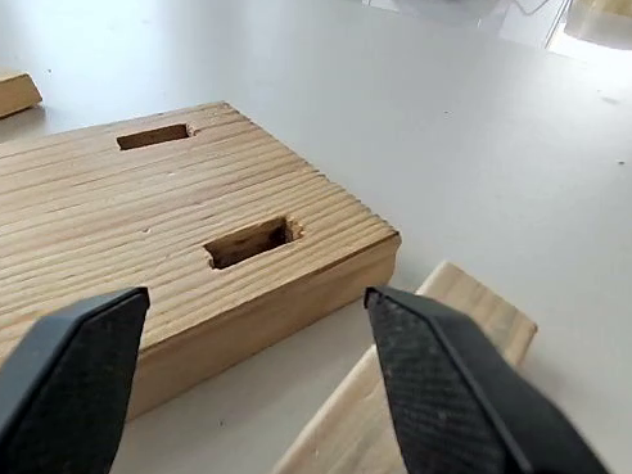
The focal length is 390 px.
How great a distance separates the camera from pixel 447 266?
0.153m

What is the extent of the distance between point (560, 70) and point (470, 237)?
0.278 m

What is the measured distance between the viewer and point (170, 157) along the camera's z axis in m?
0.167

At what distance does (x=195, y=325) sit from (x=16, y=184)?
99 millimetres

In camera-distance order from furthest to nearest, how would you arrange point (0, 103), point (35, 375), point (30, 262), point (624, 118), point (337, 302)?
point (624, 118), point (0, 103), point (337, 302), point (30, 262), point (35, 375)

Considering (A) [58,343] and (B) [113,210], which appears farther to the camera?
(B) [113,210]

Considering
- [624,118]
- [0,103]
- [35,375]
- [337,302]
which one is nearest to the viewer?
[35,375]

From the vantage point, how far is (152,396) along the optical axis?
0.107 m

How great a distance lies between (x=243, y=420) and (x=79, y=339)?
62 millimetres

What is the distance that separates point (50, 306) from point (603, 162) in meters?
0.294

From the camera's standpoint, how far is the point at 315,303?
13.7 centimetres

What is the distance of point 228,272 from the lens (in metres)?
0.120

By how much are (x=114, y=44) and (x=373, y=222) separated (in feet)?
0.995

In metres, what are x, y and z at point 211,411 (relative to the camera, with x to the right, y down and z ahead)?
(-0.031, 0.052, 0.110)

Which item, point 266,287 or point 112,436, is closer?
point 112,436

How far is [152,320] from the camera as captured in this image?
0.103 meters

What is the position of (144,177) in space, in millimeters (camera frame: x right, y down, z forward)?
(-68, -24, 152)

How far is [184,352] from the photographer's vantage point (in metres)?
0.107

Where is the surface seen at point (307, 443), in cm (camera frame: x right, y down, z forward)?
(-0.2, 5.5, 9.9)

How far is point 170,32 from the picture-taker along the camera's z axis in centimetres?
36.5

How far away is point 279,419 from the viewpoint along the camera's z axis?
0.110 m

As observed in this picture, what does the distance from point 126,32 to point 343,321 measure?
1.147 feet
